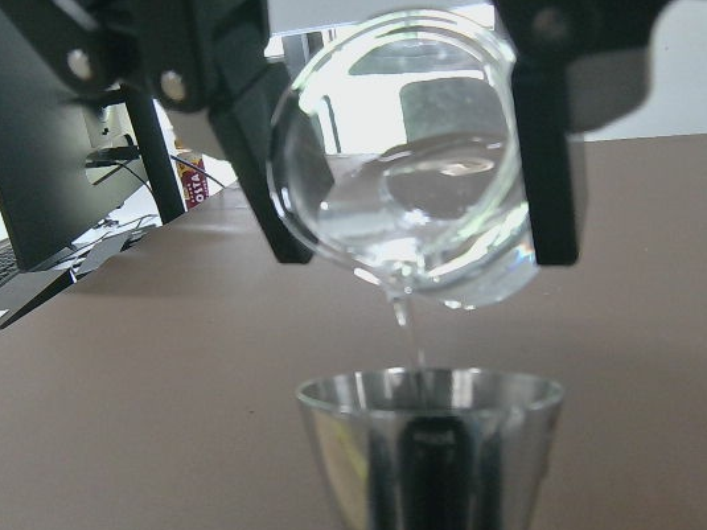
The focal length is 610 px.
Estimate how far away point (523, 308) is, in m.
0.547
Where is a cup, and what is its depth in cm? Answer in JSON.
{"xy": [432, 455], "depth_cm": 9.0}
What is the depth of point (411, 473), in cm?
9.1
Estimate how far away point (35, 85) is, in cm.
76.1
